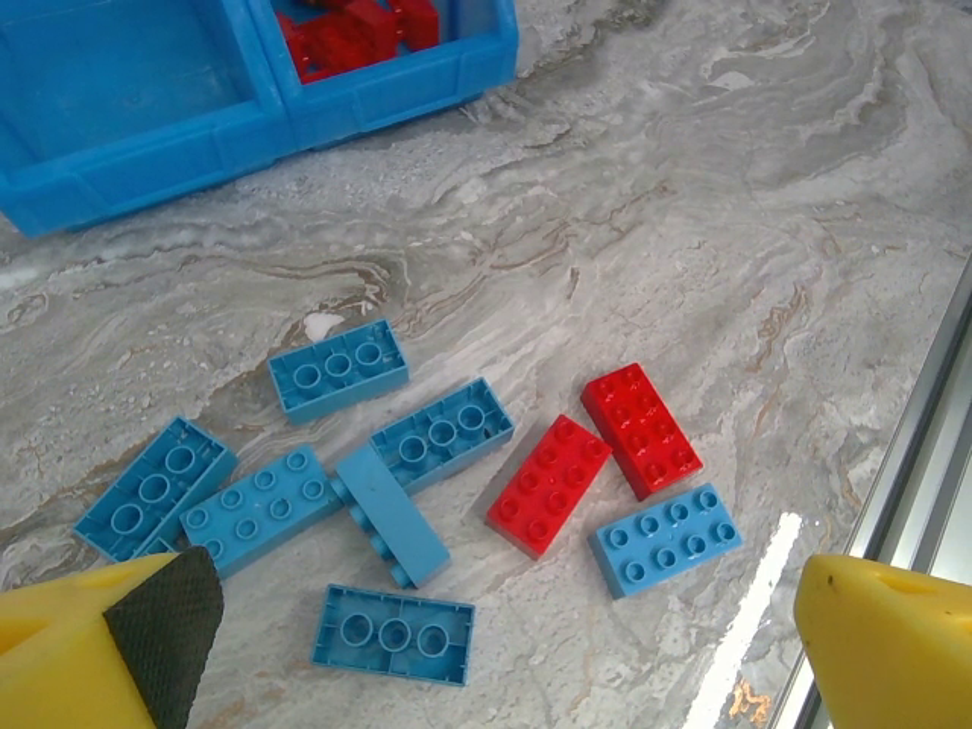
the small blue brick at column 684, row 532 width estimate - 3 centimetres.
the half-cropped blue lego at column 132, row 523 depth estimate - 26 centimetres.
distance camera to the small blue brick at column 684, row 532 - 28 centimetres.
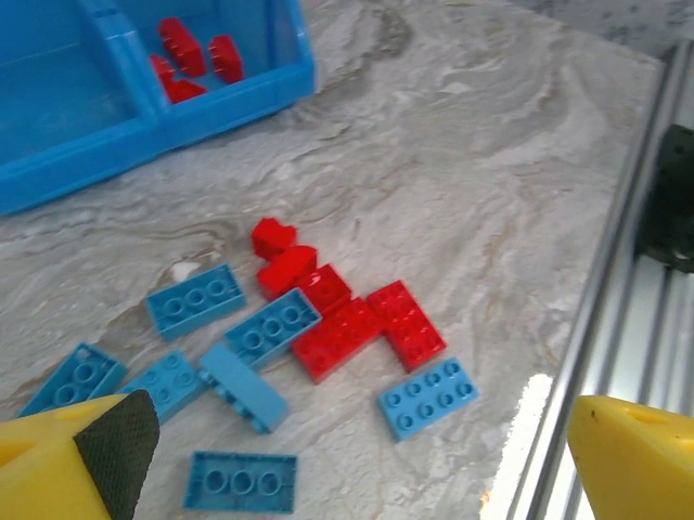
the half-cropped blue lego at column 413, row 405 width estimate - 3 centimetres.
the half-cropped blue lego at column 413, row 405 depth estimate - 29 centimetres.
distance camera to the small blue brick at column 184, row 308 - 30 centimetres.
